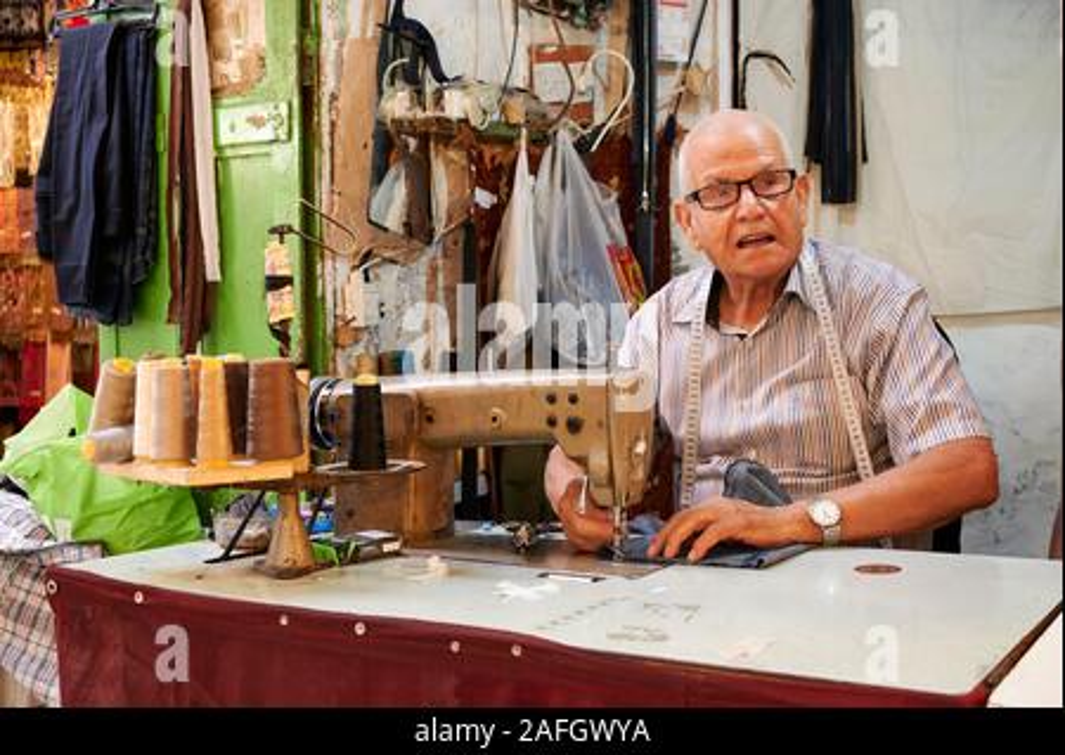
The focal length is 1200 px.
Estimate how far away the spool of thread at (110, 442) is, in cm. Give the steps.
Endpoints: (83, 444), (132, 444)
Actual size ≈ 6.8 cm
Size in pixels = 132 - 83 = 49 px
Depth = focal length · actual size / size in pixels = 1200 · 6.8 / 49 = 166.5 cm
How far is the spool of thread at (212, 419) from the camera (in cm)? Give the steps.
Endpoints: (214, 357), (213, 468)
Actual size ≈ 14.6 cm
Size in pixels = √((214 - 213)² + (468 - 357)²) = 111 px
Depth = focal length · actual size / size in pixels = 1200 · 14.6 / 111 = 157.8 cm
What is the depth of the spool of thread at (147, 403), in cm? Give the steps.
Endpoints: (148, 358), (139, 460)
Actual size ≈ 13.7 cm
Size in pixels = √((148 - 139)² + (460 - 358)²) = 102 px
Depth = focal length · actual size / size in pixels = 1200 · 13.7 / 102 = 161.2 cm
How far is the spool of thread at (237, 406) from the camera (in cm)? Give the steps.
Endpoints: (235, 354), (235, 456)
Actual size ≈ 13.6 cm
Size in pixels = 456 - 354 = 102 px
Depth = focal length · actual size / size in pixels = 1200 · 13.6 / 102 = 160.0 cm
